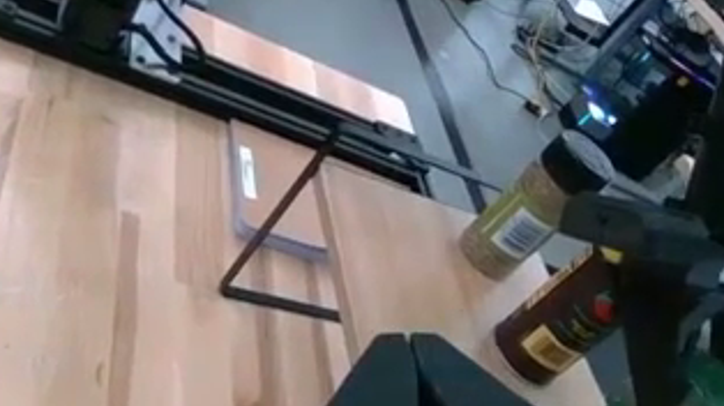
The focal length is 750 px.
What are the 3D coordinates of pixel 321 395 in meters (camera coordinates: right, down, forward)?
(-0.031, 0.148, 0.569)

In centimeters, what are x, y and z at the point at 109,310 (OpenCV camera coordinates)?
(-17.6, 7.5, 51.2)

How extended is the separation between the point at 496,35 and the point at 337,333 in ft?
12.030

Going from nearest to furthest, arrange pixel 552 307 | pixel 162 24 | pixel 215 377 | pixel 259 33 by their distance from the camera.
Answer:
pixel 552 307 < pixel 215 377 < pixel 162 24 < pixel 259 33

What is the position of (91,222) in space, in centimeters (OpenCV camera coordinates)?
(-20.6, 1.5, 55.9)

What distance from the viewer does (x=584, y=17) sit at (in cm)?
422.5

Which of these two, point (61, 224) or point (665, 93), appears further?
point (665, 93)

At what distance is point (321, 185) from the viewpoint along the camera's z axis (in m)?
0.492

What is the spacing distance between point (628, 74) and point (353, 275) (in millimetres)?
3608

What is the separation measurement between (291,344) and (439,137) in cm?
236.0

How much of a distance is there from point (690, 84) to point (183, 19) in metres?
3.110

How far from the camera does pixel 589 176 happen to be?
1.569 ft

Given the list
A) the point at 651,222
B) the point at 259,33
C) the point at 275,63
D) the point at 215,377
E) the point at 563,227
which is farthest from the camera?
the point at 259,33

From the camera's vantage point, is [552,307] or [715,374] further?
[552,307]

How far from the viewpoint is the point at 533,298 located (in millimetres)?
458

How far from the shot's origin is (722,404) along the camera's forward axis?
35.0 cm

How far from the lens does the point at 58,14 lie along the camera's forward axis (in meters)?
0.684

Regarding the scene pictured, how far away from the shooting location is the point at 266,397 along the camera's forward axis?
1.761 ft

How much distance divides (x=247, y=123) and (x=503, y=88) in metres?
2.993

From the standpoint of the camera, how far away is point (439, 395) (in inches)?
3.20

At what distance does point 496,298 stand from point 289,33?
239.5cm

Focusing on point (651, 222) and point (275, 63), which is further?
point (275, 63)

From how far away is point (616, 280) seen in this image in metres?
0.371
